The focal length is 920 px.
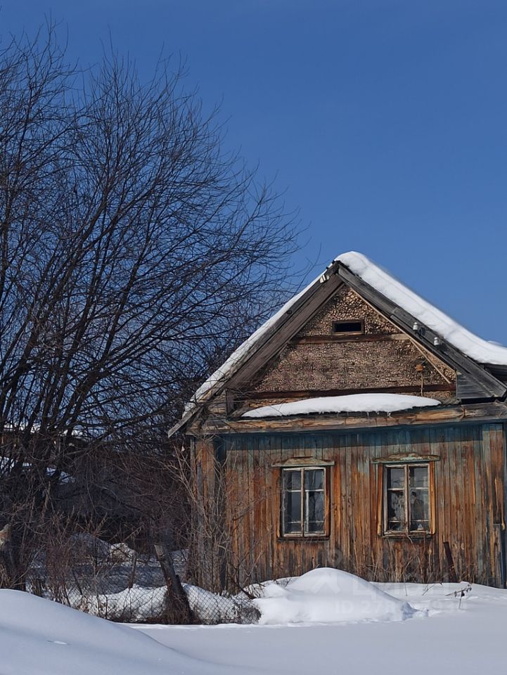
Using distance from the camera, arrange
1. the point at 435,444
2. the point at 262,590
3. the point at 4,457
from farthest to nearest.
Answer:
the point at 4,457, the point at 435,444, the point at 262,590

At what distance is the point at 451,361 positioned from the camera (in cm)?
1423

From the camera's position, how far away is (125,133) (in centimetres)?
2058

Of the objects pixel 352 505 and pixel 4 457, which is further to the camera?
pixel 4 457

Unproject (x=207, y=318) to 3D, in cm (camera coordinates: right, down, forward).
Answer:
(-101, -41, 2027)

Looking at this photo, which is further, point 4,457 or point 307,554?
point 4,457

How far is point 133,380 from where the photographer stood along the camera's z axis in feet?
62.4

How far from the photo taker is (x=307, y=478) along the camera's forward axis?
15.1 metres

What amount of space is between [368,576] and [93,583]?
15.3 ft

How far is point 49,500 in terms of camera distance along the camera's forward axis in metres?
18.0

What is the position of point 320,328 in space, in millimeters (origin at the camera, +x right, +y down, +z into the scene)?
(1120, -159, 15445)

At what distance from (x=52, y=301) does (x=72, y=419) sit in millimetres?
2395

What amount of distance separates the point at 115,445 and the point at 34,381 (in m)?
2.06

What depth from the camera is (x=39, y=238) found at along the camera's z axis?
18406mm

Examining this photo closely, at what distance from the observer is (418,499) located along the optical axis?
570 inches

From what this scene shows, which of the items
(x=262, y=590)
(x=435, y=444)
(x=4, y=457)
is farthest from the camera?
(x=4, y=457)

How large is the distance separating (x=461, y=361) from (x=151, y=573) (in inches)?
231

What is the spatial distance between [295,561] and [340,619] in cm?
407

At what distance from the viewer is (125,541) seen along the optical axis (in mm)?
15883

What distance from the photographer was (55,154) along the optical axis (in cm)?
1912

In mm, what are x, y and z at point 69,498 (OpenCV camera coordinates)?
(-3732, 3267, 18734)

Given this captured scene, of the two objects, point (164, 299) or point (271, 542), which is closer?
point (271, 542)

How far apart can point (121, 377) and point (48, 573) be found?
708 centimetres
